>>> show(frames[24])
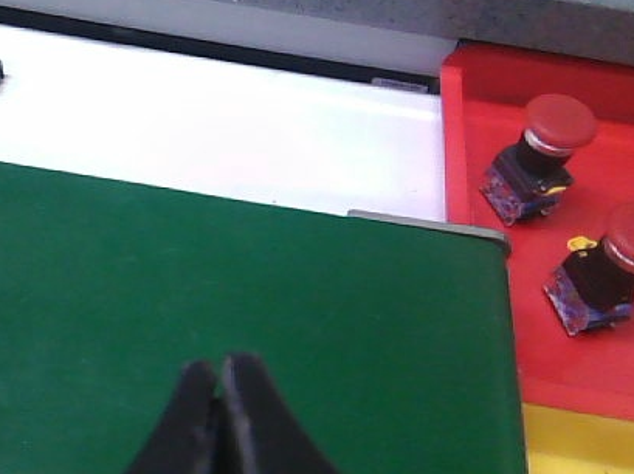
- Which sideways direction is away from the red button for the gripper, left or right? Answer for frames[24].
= left
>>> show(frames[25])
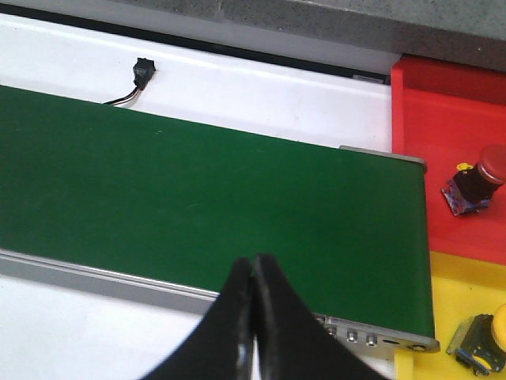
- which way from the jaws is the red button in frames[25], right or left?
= right
